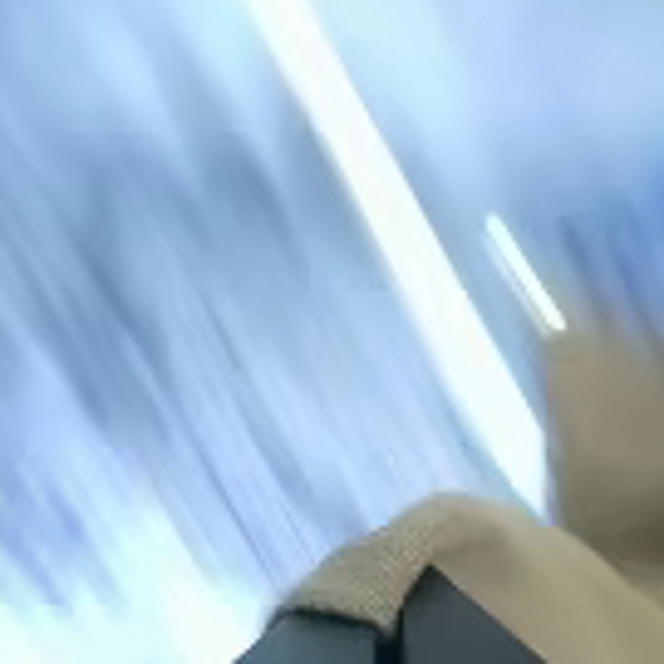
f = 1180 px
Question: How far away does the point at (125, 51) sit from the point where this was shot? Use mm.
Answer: 626 millimetres, roughly.

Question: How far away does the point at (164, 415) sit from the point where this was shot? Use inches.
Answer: It's roughly 21 inches from the lens.

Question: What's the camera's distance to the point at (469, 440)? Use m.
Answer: Approximately 0.59 metres.

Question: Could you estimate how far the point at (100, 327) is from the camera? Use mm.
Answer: Somewhere near 550 millimetres.

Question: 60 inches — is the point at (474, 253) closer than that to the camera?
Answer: Yep.

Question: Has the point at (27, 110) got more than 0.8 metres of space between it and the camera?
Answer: Nope.

